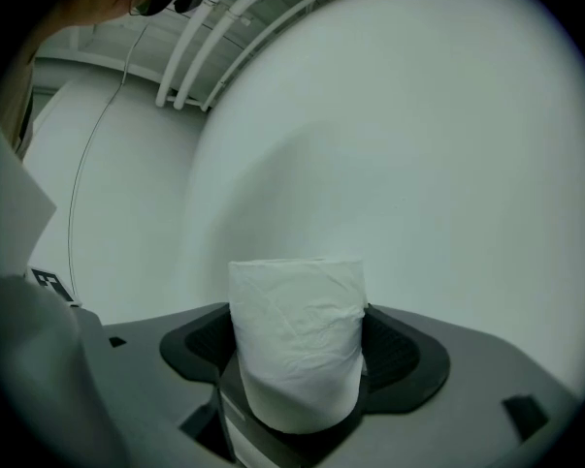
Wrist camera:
between the roll seen at (295,342) and the surface at (292,131) which is further from camera
surface at (292,131)

between the surface at (246,97) and the surface at (236,248) which is further from camera
surface at (246,97)

between the surface at (256,165) and the surface at (330,298) which is further from camera
surface at (256,165)

between the surface at (272,296) and the surface at (364,138) which is further from camera
surface at (364,138)

